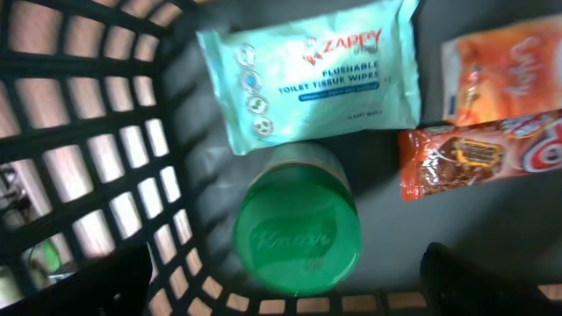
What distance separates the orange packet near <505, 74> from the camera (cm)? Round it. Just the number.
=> 16
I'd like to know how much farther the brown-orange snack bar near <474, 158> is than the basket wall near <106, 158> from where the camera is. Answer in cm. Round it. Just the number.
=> 3
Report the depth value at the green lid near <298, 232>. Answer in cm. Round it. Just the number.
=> 14
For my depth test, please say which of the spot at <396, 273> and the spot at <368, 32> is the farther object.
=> spot at <396, 273>
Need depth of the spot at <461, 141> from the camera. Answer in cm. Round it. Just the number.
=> 19
